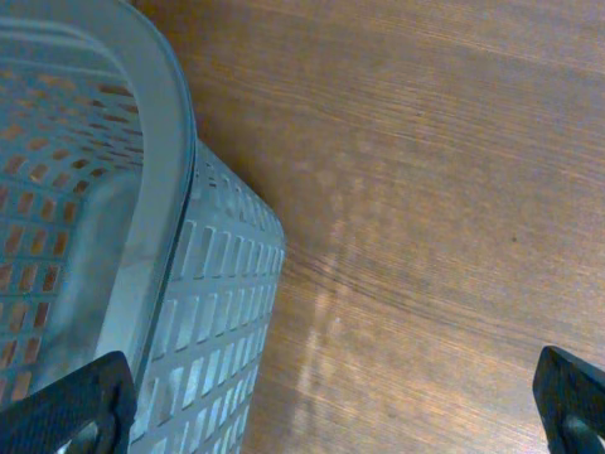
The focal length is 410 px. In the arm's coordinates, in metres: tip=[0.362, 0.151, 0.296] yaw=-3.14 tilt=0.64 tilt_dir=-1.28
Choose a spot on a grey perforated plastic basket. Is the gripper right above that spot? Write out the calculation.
Grey perforated plastic basket: at (110, 241)
Spot straight below the gripper: (402, 311)
Gap right in the image ≈ -0.305 m
Gap up in the image ≈ 0.067 m
Image right, in the arm's axes = (cos(yaw), sin(yaw)) = (cos(-3.14), sin(-3.14)) = (-1.000, -0.002)
Image up, in the arm's axes = (-sin(yaw), cos(yaw)) = (0.002, -1.000)
Move = gap right × image right + gap up × image up = -0.305 × (-1.000, -0.002) + 0.067 × (0.002, -1.000) = (0.305, -0.066) m
Goal = tip + move = (0.362, 0.151) + (0.305, -0.066) = (0.667, 0.085) m
Distance to move = √(0.305² + (-0.066)²) = 0.312 m
Lined up (within 0.02 m)? 0.312 ≥ 0.02, so no
